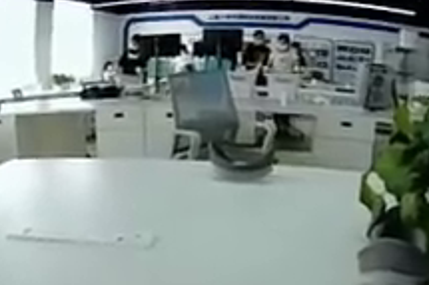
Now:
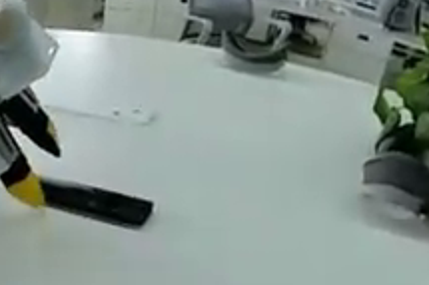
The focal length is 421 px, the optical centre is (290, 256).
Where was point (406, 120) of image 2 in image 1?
[390, 204]
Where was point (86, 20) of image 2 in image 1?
[80, 145]
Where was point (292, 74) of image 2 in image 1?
[281, 176]
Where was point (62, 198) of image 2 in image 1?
out of view
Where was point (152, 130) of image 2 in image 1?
[155, 252]
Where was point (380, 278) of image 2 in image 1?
out of view
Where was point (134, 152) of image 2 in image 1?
[141, 275]
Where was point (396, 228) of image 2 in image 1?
out of view
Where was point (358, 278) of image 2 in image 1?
out of view
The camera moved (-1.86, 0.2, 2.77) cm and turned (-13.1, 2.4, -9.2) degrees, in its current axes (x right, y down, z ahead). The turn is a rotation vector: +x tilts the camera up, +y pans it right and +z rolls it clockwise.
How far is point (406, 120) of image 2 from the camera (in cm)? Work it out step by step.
In image 1: (390, 204)
Lens distortion: too large to triangulate
Estimated depth ≈ 59.1 cm
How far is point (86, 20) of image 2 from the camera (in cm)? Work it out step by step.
In image 1: (80, 145)
Lens distortion: too large to triangulate
Estimated depth ≈ 248.0 cm
